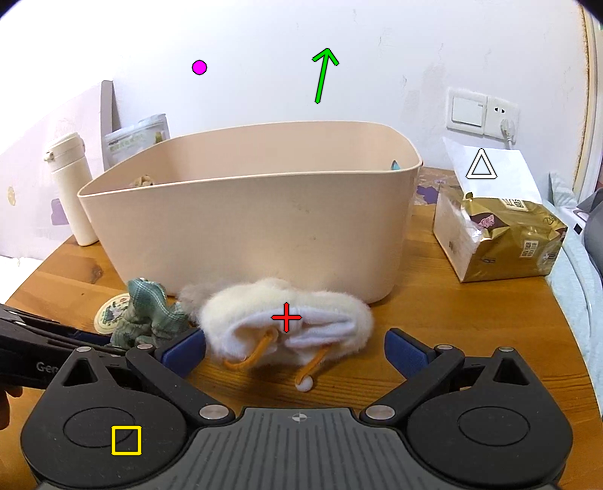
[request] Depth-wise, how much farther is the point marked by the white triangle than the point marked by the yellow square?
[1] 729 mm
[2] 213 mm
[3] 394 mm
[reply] 2
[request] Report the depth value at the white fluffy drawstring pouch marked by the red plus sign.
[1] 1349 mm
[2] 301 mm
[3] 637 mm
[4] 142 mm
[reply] 4
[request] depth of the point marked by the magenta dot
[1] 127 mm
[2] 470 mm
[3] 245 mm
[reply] 2
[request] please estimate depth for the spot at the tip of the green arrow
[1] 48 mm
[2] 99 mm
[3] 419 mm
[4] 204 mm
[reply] 3
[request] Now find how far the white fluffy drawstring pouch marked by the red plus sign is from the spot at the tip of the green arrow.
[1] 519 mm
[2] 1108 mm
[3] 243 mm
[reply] 1
